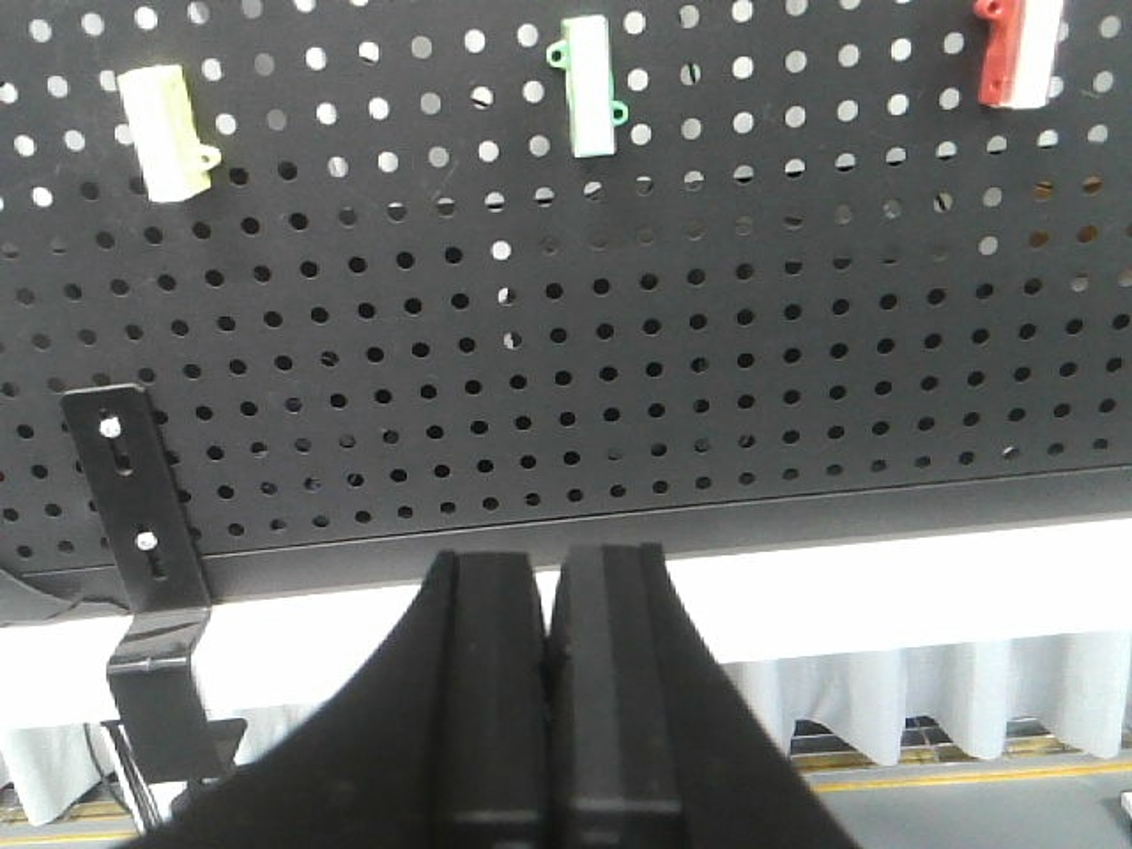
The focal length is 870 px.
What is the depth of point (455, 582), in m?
0.10
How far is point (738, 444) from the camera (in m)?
0.32
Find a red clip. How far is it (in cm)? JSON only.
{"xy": [1000, 92], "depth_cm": 26.2}
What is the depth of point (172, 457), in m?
0.32
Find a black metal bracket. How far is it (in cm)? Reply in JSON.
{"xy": [174, 741], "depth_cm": 32.5}
